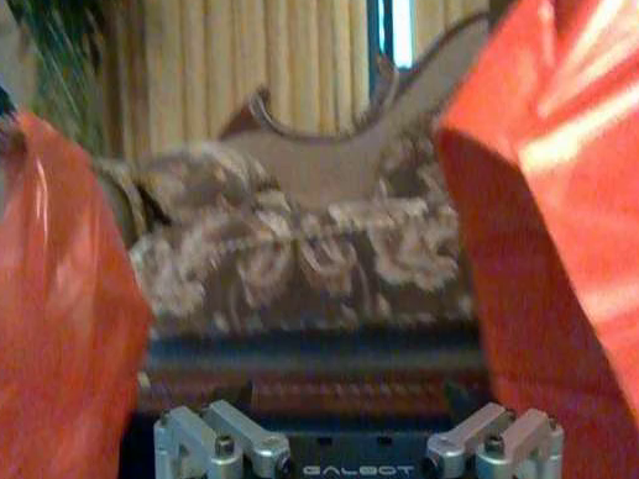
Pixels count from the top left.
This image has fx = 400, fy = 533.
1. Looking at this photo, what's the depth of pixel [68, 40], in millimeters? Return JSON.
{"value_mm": 1956}
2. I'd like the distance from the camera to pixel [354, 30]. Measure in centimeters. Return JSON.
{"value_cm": 240.7}
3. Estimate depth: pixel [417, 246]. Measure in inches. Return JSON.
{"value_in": 36.1}
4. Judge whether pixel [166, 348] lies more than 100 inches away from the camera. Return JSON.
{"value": false}
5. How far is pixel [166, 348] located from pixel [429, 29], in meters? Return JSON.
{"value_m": 2.034}
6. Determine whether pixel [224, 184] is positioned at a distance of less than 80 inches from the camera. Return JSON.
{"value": true}
